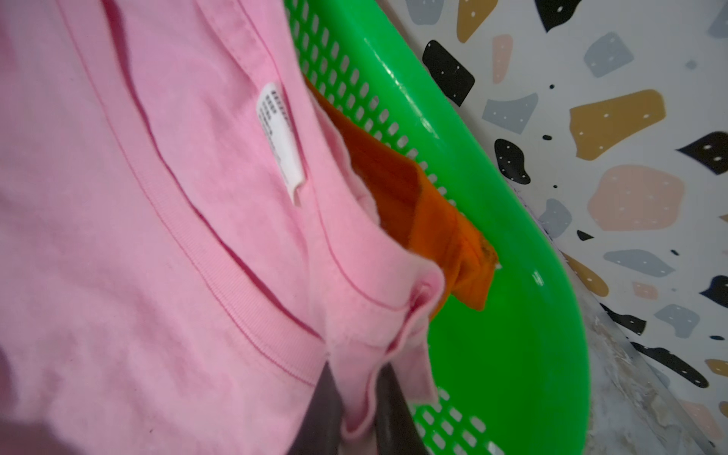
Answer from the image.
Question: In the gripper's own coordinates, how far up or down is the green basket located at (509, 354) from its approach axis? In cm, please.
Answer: You'd move 2.2cm down.

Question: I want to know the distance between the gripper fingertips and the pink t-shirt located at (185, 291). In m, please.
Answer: About 0.078m.

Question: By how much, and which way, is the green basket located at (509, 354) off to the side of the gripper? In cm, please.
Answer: Just about 7.4cm to the right.

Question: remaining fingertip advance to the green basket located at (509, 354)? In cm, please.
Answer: 2.5cm in the pointing direction.

